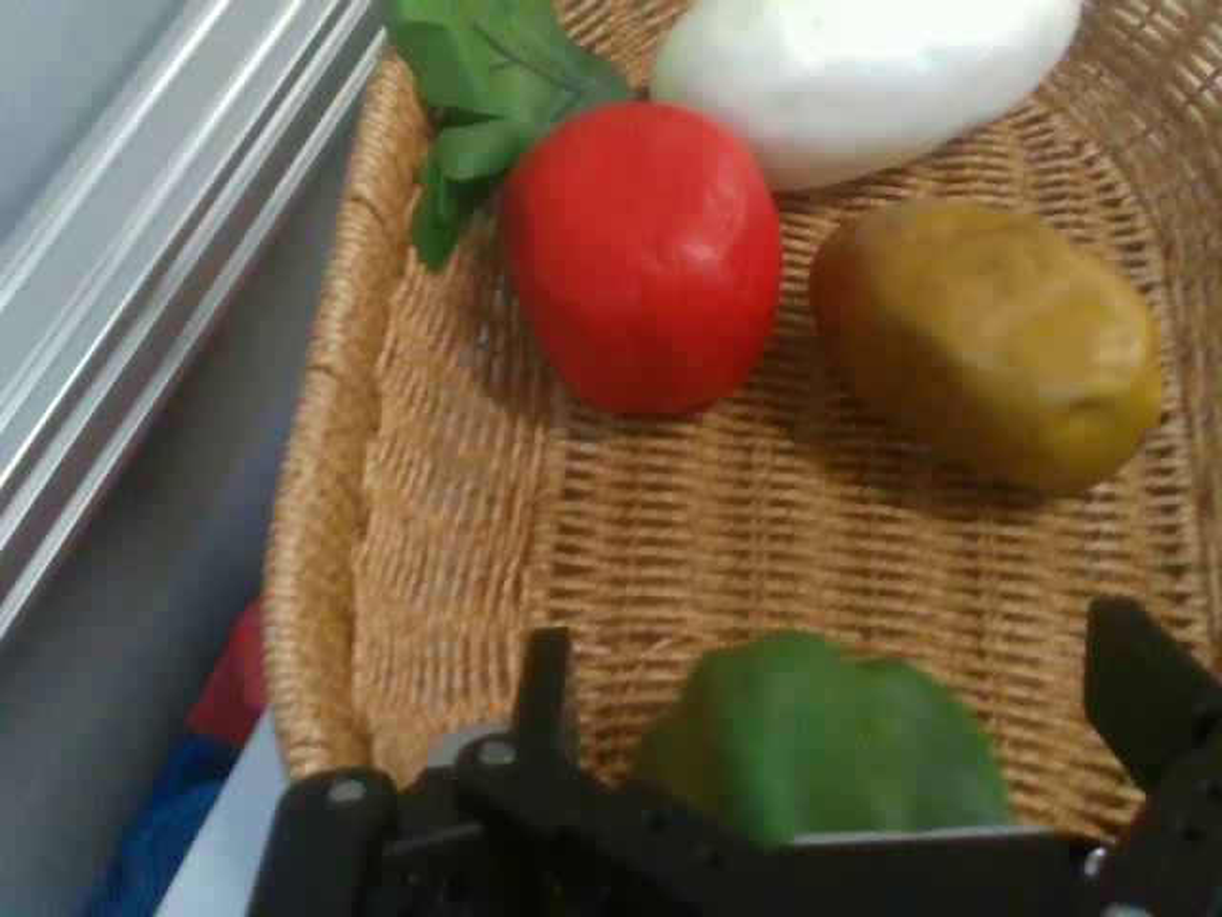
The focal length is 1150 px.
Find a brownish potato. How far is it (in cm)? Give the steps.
Pixel: (993, 339)
Edge pixels: (833, 233), (1146, 435)
Size in pixels = √((1146 − 833)² + (435 − 233)²) = 373 px
Actual size ≈ 8.8 cm
Distance from the camera = focal length × actual size / size in pixels = 1150 × 8.8 / 373 = 27.1 cm
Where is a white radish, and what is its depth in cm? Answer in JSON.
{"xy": [860, 67], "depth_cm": 30.1}
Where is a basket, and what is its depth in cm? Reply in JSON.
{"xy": [438, 574], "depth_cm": 29.0}
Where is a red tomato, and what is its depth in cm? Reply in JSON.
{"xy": [646, 251], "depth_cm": 26.9}
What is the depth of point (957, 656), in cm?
28.3
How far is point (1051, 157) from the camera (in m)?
0.347
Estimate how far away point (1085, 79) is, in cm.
35.3
